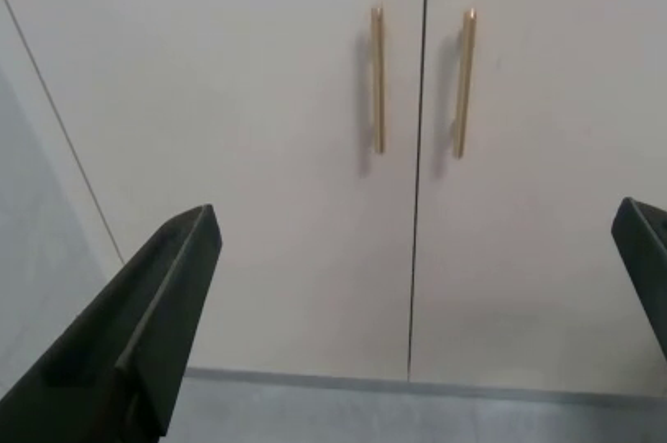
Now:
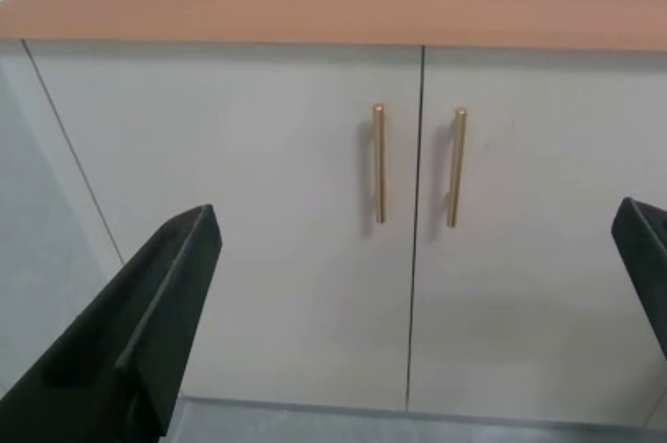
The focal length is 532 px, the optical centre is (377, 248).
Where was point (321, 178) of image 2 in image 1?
[314, 103]
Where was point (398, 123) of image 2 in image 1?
[399, 34]
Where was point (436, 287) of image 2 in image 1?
[440, 235]
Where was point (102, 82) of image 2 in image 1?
out of view
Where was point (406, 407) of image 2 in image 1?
[408, 377]
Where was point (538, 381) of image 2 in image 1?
[550, 346]
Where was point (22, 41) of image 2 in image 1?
out of view
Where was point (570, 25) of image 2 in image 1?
out of view
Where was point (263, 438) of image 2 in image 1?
[256, 413]
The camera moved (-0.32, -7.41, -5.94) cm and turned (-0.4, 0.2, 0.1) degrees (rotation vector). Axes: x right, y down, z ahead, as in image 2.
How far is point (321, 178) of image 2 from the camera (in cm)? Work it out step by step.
Match in image 1: (314, 103)
Lens distortion: small
Without the rotation = (314, 103) rotated by (0.4, -0.2, -0.1) degrees = (312, 99)
Disparity in y = 99 - 178 = -79 px
Pixels from centre = 99 - 248 = -149 px
Depth = (focal length * move down - pixels from centre * move ahead) / disparity = (532 * (-7.41) - (-149) * (-5.94)) / (-79) = (-3942.12 - 885.06) / (-79) = -4827.18 / (-79) = 61.1 cm
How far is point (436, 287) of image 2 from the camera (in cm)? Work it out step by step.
Match in image 1: (440, 235)
Lens distortion: small
Without the rotation = (440, 235) rotated by (0.4, -0.2, -0.1) degrees = (438, 231)
Disparity in y = 231 - 287 = -56 px
Pixels from centre = 231 - 248 = -17 px
Depth = (focal length * move down - pixels from centre * move ahead) / disparity = (532 * (-7.41) - (-17) * (-5.94)) / (-56) = (-3942.12 - 100.98) / (-56) = -4043.1 / (-56) = 72.2 cm
